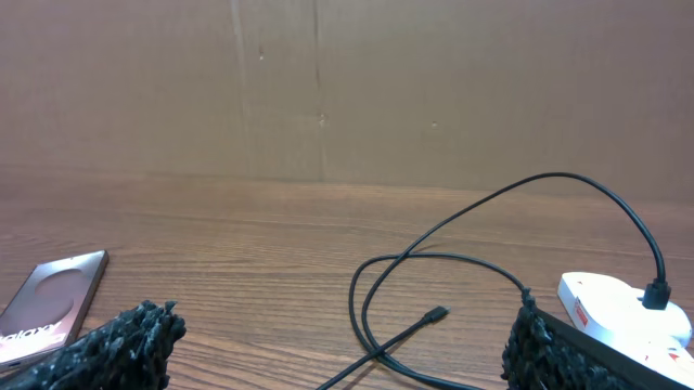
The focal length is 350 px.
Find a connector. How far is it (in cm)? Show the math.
Pixel: (656, 296)
Edges: (653, 308), (660, 282)
Span in the image = sqrt((660 - 653)^2 + (308 - 282)^2) = 27 px
True span: about 2.1 cm
Depth = focal length * true span / span in the image = 350 * 2.1 / 27 = 27.2 cm
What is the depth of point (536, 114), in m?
0.542
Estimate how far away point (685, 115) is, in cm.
50.2
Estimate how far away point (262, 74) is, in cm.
60.5
